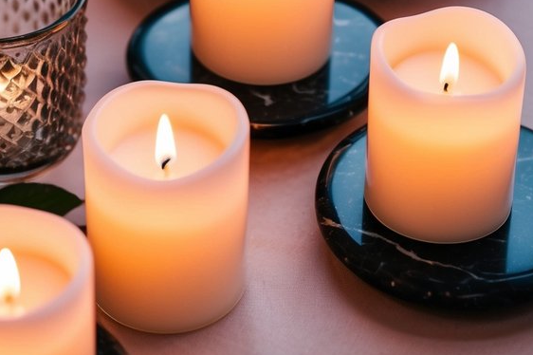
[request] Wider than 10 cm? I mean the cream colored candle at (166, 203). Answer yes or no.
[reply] no
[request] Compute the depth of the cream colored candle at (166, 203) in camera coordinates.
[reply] Roughly 798 mm.
